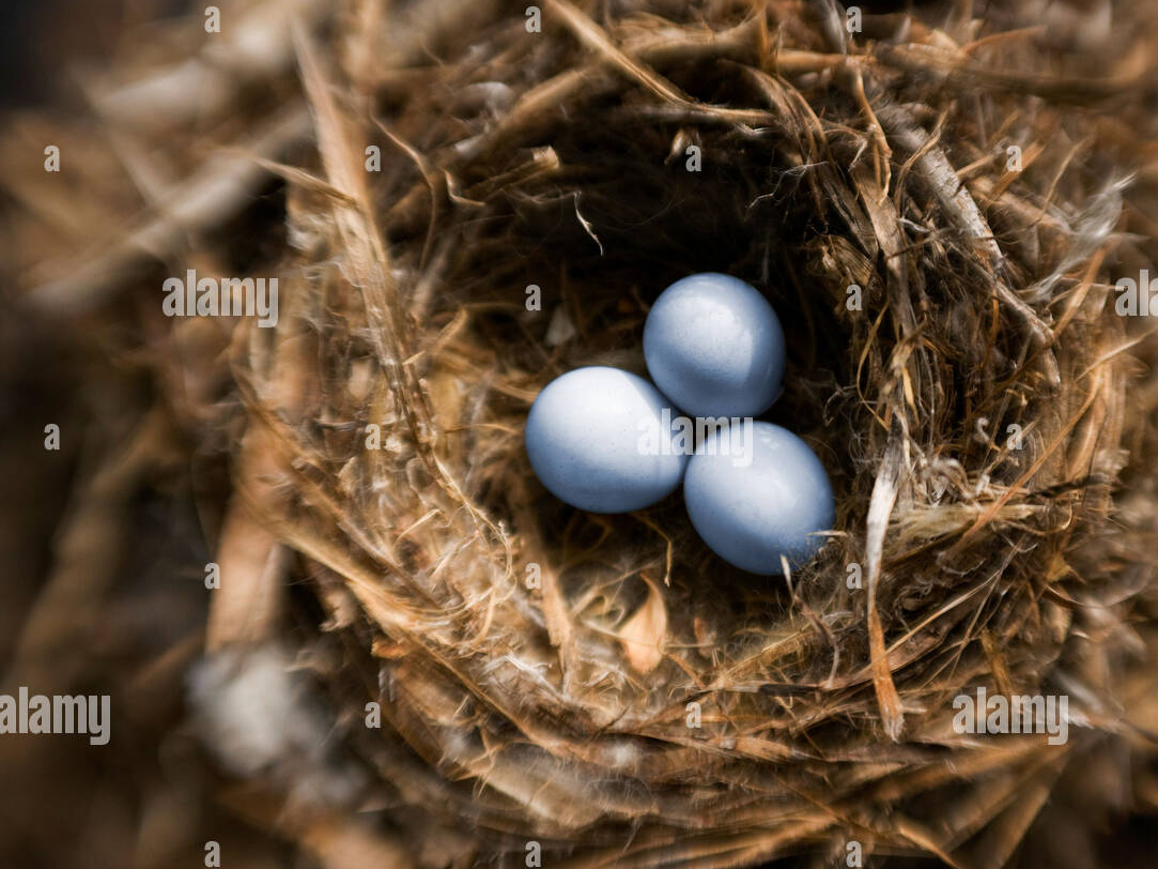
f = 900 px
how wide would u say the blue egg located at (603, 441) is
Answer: 0.017 m
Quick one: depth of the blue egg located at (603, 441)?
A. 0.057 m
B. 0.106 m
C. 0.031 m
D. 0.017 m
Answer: B. 0.106 m
